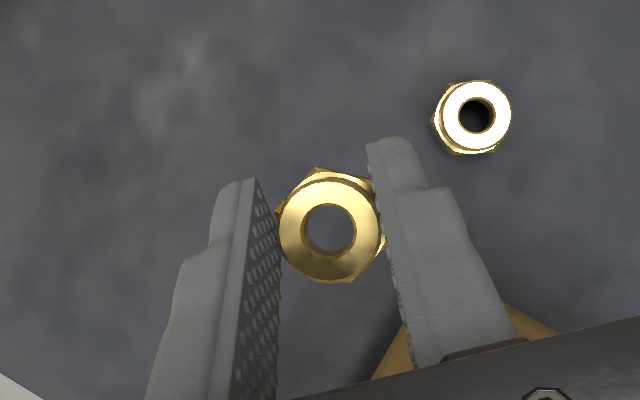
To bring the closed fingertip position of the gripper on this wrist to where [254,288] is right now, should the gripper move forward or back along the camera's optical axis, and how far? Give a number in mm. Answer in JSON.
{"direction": "back", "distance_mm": 34}

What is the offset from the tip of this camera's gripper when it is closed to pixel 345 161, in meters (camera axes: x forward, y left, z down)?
(0.095, -0.010, -0.014)

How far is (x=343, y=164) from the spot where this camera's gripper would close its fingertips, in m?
0.10

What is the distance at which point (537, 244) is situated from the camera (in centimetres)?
24.2

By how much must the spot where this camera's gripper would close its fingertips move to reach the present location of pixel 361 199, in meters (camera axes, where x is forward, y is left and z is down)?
(-0.010, -0.009, 0.002)

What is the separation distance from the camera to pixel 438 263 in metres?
0.10

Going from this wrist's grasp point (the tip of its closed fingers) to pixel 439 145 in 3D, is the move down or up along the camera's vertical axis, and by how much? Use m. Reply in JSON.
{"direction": "up", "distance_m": 0.020}

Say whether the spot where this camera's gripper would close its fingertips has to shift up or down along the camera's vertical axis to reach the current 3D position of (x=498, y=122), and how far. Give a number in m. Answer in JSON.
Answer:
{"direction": "up", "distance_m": 0.026}

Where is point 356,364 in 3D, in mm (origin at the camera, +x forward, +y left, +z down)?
(253, -15, 68)

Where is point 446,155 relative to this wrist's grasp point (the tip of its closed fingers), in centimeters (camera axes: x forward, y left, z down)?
(9.0, -5.0, -1.6)

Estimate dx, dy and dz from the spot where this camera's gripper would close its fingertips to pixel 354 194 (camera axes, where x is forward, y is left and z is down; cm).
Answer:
(-1.0, -0.8, 0.0)

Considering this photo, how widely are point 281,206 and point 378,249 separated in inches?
1.07

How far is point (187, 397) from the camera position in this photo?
90 mm

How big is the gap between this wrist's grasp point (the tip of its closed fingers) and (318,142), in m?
0.10

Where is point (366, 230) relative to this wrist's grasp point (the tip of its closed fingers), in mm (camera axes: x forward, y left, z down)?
(-9, -10, 9)

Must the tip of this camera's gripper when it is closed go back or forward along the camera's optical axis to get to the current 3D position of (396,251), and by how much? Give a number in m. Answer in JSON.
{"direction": "back", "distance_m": 0.047}

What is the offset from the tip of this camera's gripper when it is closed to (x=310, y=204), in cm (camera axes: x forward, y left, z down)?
(-0.8, 0.3, 0.3)

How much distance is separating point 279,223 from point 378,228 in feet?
0.08

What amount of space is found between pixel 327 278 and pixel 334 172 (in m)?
0.03

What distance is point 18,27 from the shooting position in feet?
0.85
